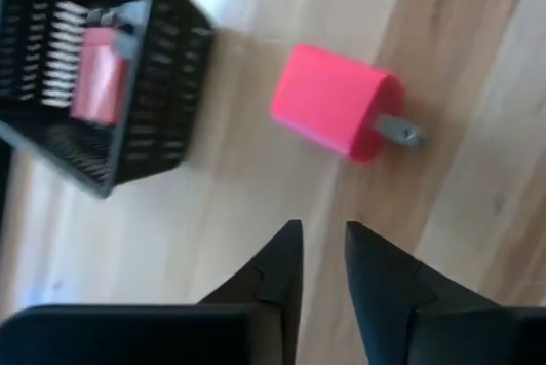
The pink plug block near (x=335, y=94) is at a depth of 11.8 cm.
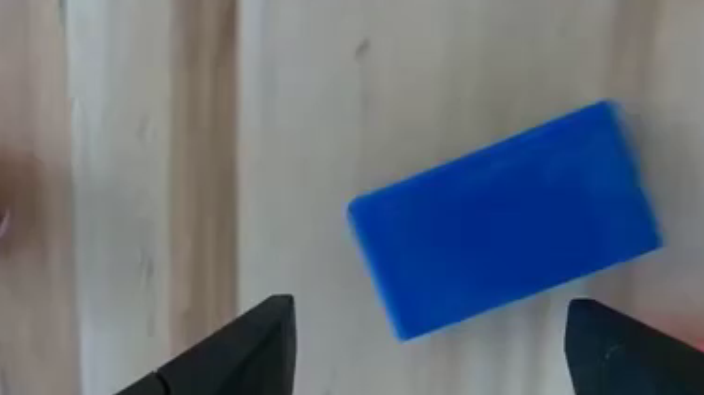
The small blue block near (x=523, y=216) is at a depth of 13.3 cm.
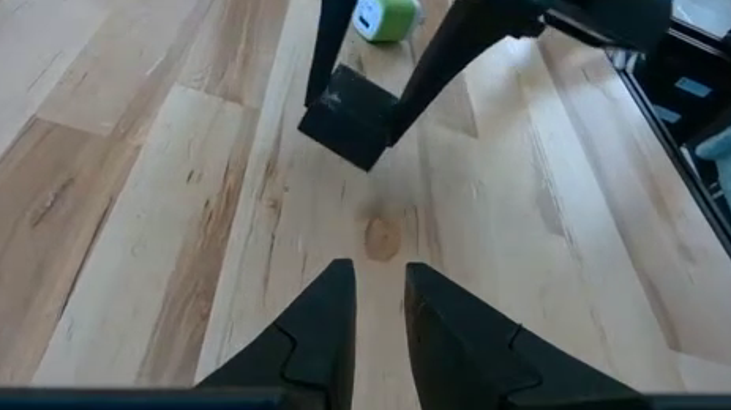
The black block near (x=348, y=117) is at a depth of 20.4 cm.
